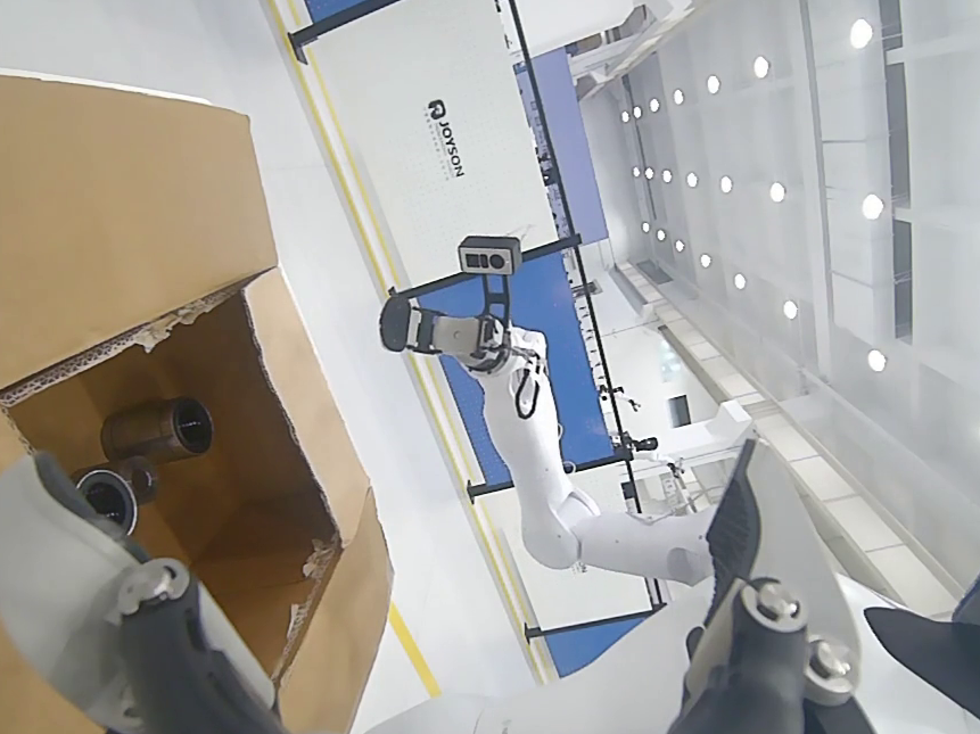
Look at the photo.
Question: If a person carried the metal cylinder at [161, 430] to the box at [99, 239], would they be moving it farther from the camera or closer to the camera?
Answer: Closer

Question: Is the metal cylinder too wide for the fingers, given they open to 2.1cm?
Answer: Yes

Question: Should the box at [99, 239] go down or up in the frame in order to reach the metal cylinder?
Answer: Down

